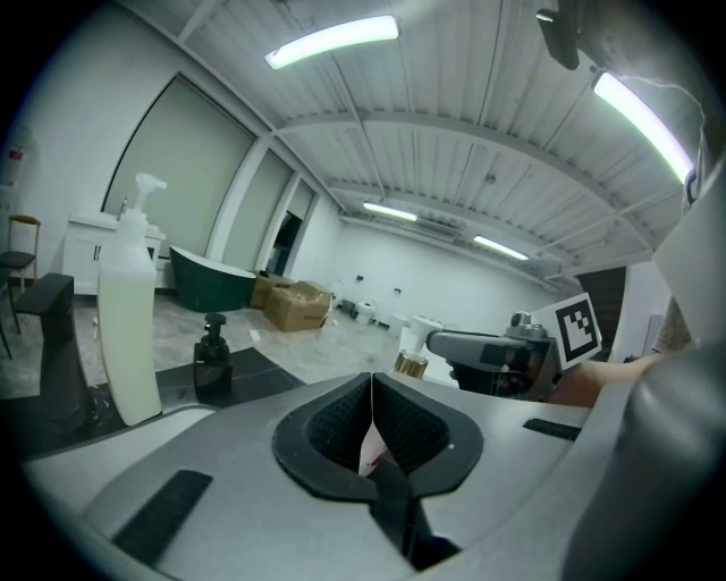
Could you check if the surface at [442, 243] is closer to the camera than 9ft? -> no
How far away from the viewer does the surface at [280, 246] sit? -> 11.6ft
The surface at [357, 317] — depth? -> 13.9ft
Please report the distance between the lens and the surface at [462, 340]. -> 0.6ft
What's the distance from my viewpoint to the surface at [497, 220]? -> 8.6ft
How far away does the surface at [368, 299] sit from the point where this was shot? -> 15.5ft
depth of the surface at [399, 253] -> 15.0ft
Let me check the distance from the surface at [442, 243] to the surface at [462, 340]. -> 14.6ft
